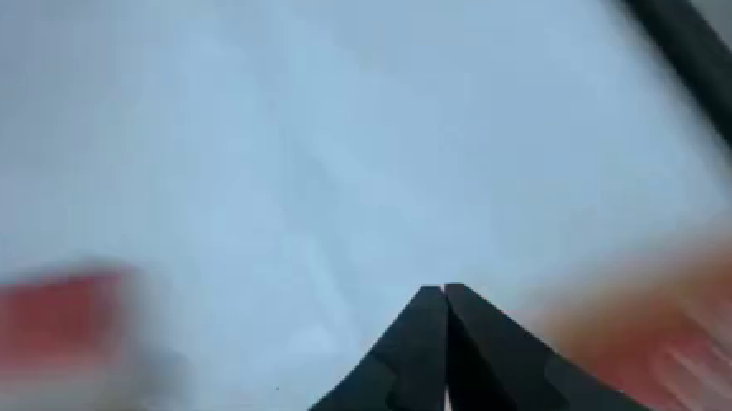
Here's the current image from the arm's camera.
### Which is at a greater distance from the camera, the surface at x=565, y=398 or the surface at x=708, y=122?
The surface at x=708, y=122.

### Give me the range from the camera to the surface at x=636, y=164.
0.259 m.

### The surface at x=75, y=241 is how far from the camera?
0.217 m.

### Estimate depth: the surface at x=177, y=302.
0.211 m.

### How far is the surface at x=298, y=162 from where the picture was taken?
0.242 m.

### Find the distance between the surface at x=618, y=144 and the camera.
0.263 m.

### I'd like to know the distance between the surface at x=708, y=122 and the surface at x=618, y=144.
0.056 m.

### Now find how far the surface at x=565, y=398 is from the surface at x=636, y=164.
0.233 m.

